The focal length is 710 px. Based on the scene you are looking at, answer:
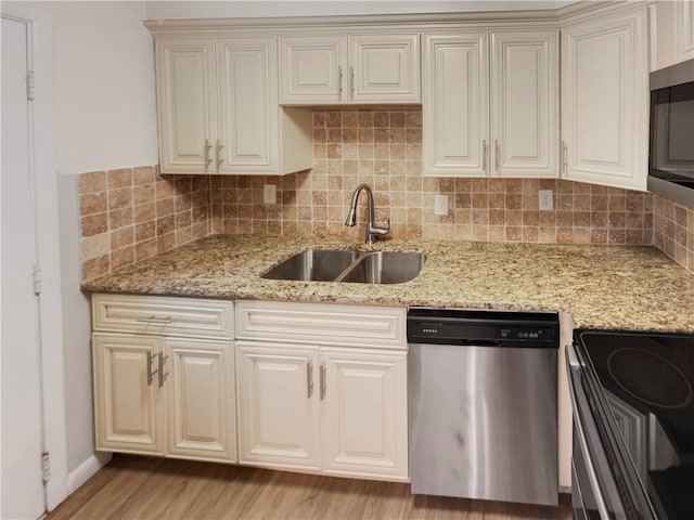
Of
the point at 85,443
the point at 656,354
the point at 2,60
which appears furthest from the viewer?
the point at 85,443

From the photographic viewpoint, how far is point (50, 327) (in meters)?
2.71

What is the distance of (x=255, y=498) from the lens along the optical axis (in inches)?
112

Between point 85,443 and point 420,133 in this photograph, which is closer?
point 85,443

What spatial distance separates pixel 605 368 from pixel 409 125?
80.4 inches

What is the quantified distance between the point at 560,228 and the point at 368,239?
954 mm

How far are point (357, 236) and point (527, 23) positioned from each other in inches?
53.2

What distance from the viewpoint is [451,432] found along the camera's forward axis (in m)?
2.63

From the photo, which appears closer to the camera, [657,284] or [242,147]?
[657,284]

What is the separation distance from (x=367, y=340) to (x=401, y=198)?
1.17 meters

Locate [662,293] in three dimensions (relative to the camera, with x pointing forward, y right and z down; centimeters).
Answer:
(253, 112, 12)

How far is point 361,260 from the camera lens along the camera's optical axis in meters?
3.45

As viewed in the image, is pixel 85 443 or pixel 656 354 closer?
pixel 656 354

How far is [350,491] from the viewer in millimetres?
2895

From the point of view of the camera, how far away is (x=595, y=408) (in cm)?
164

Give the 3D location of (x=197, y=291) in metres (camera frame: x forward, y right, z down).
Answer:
(2.77, -0.58, 0.13)

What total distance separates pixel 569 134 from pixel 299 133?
4.25 ft

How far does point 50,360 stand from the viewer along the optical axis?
8.93 ft

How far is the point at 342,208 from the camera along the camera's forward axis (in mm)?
3742

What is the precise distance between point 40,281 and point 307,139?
5.06ft

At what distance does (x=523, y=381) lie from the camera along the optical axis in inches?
100

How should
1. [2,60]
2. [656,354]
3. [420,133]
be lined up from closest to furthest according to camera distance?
[656,354] → [2,60] → [420,133]

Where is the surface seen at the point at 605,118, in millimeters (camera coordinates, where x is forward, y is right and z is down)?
(2805, 1023, -560)
